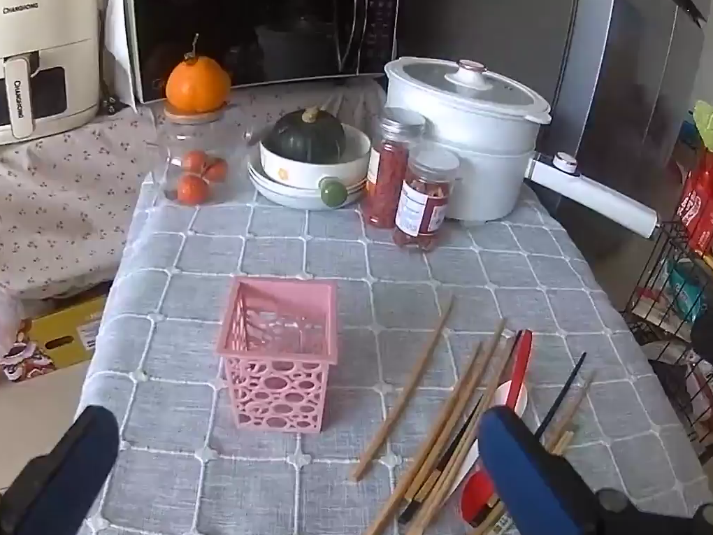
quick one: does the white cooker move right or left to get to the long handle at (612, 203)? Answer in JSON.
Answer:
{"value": "right"}
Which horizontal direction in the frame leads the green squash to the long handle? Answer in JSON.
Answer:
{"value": "right"}
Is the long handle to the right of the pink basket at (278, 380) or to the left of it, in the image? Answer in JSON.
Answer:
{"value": "right"}
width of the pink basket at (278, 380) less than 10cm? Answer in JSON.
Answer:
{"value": true}
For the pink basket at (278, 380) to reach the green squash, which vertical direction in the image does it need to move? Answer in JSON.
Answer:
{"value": "up"}
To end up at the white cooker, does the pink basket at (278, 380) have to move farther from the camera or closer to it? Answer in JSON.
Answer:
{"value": "farther"}
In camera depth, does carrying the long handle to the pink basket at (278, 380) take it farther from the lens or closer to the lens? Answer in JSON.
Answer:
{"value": "closer"}
